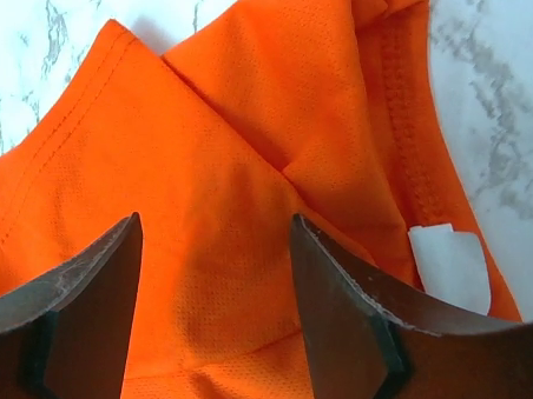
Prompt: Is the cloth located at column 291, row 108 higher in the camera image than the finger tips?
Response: Yes.

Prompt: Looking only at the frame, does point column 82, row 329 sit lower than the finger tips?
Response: Yes.

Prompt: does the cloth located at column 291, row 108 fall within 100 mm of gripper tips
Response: Yes.

